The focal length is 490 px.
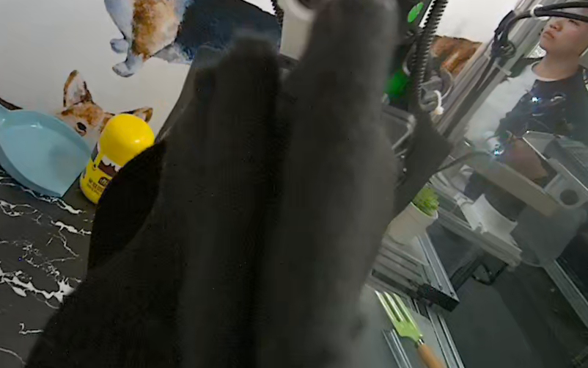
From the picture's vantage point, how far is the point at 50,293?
22.05 inches

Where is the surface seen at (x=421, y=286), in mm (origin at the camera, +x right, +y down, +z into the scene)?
(251, 183, 1071)

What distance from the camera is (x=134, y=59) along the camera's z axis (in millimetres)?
734

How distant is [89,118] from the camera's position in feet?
2.563

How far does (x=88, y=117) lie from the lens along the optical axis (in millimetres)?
779

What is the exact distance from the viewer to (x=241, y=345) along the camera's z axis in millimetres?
84

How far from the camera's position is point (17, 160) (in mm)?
649

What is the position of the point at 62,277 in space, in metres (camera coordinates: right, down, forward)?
(-0.276, 0.100, 0.585)

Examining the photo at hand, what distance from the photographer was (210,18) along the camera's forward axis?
70.8cm

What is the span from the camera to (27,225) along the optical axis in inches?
23.57

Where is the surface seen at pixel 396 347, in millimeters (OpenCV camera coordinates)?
(164, 245, 892)

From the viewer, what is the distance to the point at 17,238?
0.581 m
